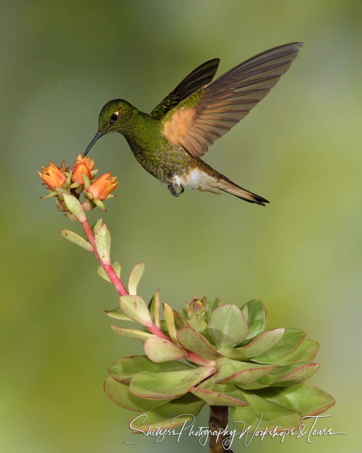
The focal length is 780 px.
depth reading for the curved stem at column 125, row 293: 12 in
est. distance the curved stem at column 125, row 293 to the succulent rosette at column 212, row 365: 2 in
the hovering hummingbird at column 196, row 121 z-depth: 15 in
